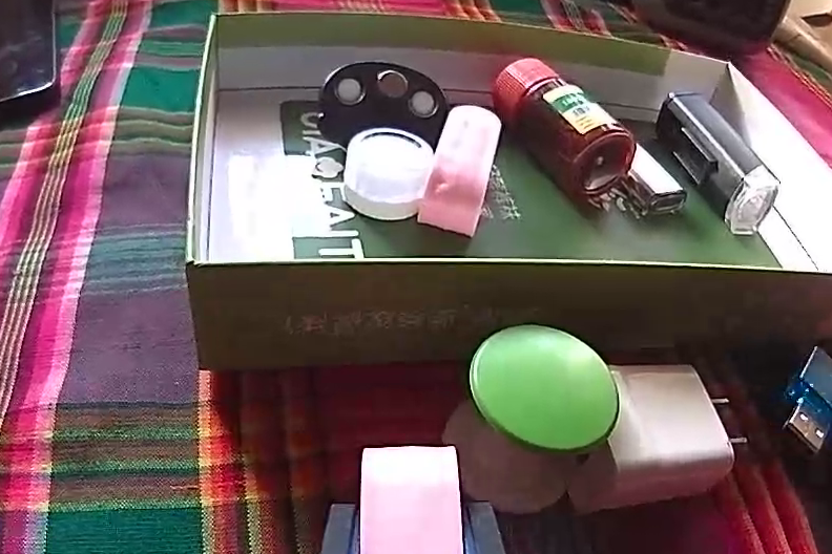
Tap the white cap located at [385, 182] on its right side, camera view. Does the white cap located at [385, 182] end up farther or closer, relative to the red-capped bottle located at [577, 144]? Farther
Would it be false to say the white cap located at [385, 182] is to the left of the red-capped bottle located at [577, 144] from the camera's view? No
